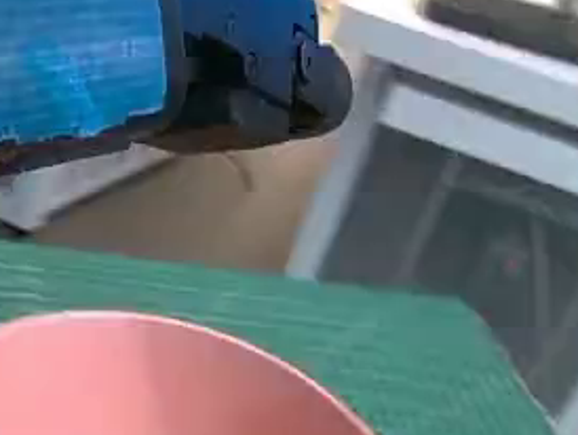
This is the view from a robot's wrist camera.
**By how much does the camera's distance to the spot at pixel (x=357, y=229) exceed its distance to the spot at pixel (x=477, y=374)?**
The depth gap between the spot at pixel (x=477, y=374) and the farther spot at pixel (x=357, y=229) is 80.3 centimeters.

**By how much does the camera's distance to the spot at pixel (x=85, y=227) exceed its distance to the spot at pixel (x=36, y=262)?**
The depth gap between the spot at pixel (x=36, y=262) and the farther spot at pixel (x=85, y=227) is 119.0 centimeters.

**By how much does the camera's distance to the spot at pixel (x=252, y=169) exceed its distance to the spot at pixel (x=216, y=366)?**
The depth gap between the spot at pixel (x=216, y=366) and the farther spot at pixel (x=252, y=169) is 180.7 centimeters.

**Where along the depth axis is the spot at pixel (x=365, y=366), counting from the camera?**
The range from the camera to the spot at pixel (x=365, y=366) is 52.4 centimeters.

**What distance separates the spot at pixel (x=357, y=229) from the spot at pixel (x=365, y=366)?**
As the crow flies, the spot at pixel (x=357, y=229) to the spot at pixel (x=365, y=366) is 83.7 centimeters.

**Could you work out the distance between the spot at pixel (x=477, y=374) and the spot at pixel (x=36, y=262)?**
A string stretched from the spot at pixel (x=477, y=374) to the spot at pixel (x=36, y=262) would measure 29.3 centimeters.

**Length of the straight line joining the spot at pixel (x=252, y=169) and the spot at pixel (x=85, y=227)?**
Straight-line distance, the spot at pixel (x=252, y=169) to the spot at pixel (x=85, y=227): 58.6 centimeters.

